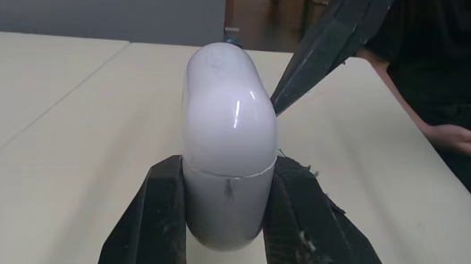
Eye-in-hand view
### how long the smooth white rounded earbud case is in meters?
0.051 m.

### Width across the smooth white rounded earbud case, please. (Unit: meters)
0.020 m.

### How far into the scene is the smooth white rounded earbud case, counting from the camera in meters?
0.070 m.

